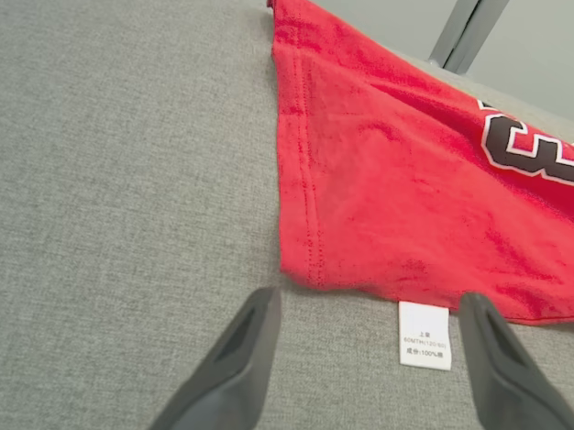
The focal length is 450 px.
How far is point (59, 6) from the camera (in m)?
0.256
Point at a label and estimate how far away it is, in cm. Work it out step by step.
Pixel: (424, 335)
Edge pixels: (424, 304), (424, 368)
Size in the image = 368 − 304 = 64 px
Actual size ≈ 3.0 cm
Depth = focal length × actual size / size in the image = 450 × 3.0 / 64 = 21.1 cm
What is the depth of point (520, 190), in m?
0.298
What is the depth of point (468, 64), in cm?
76.8
